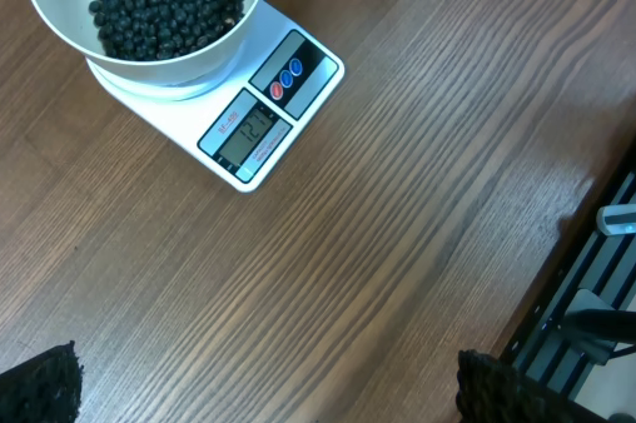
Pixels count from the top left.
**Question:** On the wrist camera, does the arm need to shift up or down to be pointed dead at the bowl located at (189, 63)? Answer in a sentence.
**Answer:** In the camera picture, the vertical way to aim at the bowl is up.

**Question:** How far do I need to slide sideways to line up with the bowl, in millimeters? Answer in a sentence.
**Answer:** Relative to the jaws, the side-to-side position of the bowl is 60 mm left.

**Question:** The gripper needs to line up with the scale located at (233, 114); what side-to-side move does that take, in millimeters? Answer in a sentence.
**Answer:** To line the gripper up with the scale, it needs to move 38 mm left.

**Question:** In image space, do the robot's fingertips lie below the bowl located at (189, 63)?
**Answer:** Yes.

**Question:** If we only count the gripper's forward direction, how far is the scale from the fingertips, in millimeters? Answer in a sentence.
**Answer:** The axial distance from the jaws to the scale is 279 mm.

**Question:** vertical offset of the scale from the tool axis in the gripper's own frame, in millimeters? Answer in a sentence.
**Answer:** The vertical component of the scale's offset from the gripper axis, in the wrist image, is 6 mm up.

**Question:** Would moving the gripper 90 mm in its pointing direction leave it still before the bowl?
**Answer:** yes

